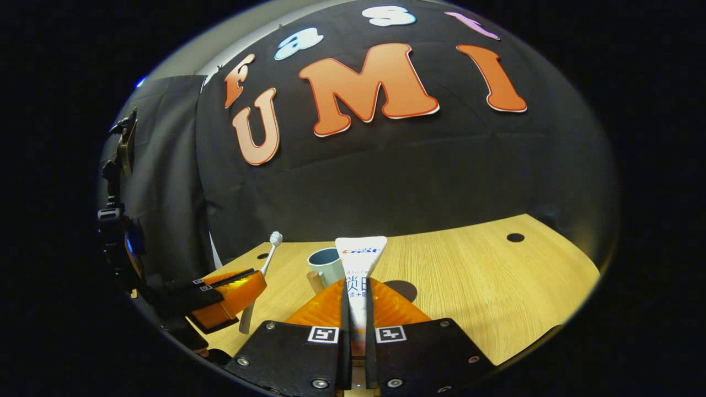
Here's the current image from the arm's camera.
Find the depth of point [432, 129].
Somewhere near 15.3 inches.
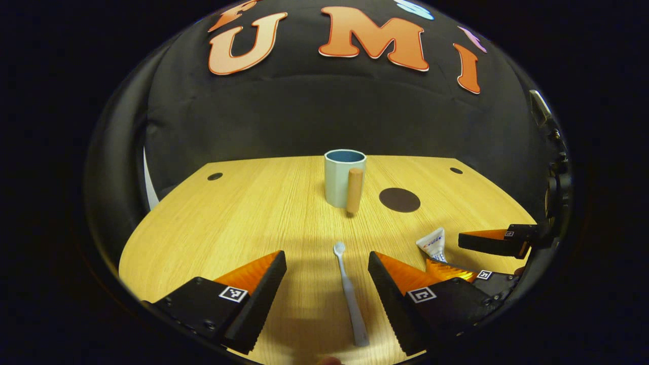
Find the depth of point [199, 203].
Somewhere near 11.9 inches.
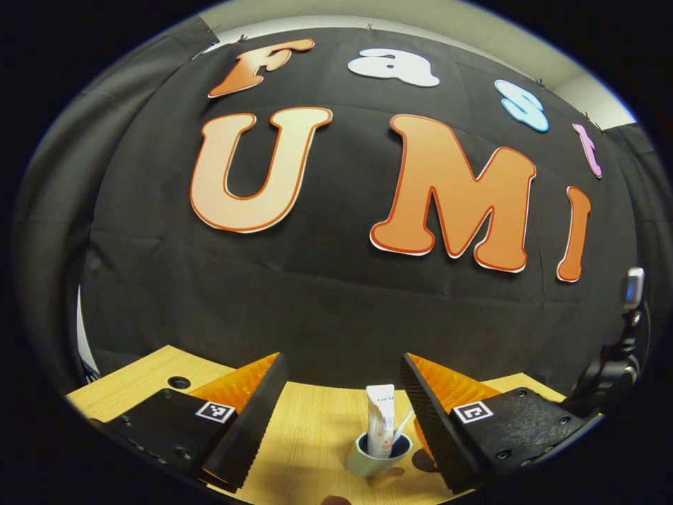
Find the depth of point [373, 235].
Somewhere near 15.7 inches.
